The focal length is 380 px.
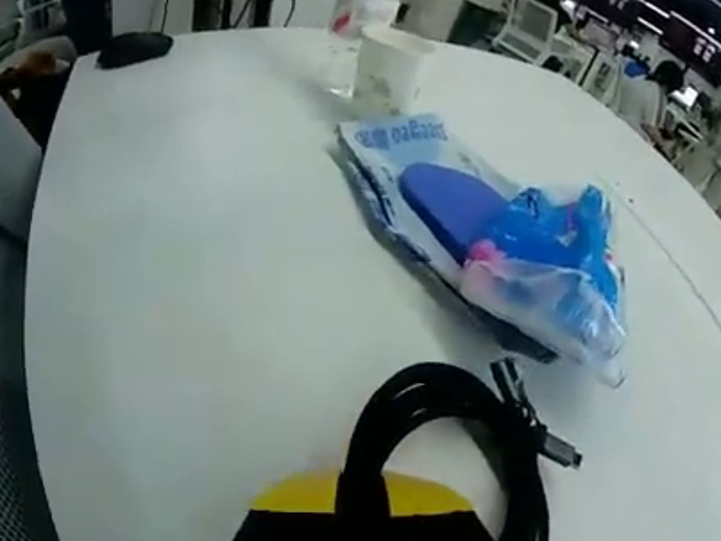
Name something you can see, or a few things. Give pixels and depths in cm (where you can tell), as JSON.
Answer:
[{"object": "coiled black cable", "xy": [442, 434]}, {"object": "white table", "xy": [195, 301], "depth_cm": 16.8}]

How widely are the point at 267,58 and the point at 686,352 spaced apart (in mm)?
543

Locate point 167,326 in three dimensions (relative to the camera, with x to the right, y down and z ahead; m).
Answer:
(-0.088, 0.024, 0.156)

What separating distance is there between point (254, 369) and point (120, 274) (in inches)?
3.55

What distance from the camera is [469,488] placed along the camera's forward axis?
137 millimetres

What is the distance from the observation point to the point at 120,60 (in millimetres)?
336

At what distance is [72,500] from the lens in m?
0.094

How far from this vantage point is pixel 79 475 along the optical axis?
10.1 centimetres

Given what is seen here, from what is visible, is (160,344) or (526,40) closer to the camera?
(160,344)

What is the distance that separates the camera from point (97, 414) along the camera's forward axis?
0.120 metres

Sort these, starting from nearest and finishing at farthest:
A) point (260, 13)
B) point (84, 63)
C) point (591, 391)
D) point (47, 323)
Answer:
point (47, 323) < point (591, 391) < point (84, 63) < point (260, 13)

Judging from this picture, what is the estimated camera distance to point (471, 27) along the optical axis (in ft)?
9.755

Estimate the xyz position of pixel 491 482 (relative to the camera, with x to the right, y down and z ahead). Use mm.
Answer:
(58, 91, 139)

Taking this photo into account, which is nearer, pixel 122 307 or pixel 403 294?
pixel 122 307

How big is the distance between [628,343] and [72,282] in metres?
0.355

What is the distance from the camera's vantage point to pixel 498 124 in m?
0.416

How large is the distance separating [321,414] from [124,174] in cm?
20.6

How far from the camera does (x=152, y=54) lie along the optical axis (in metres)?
0.361
